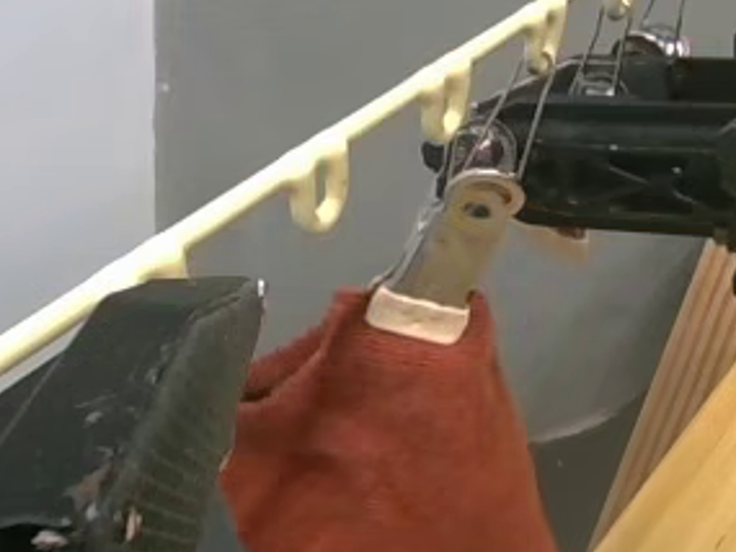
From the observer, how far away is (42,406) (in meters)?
0.075

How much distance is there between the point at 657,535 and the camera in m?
0.451

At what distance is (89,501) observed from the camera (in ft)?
0.222

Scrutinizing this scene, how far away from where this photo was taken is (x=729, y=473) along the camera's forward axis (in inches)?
19.06

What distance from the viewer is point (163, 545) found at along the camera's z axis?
79mm
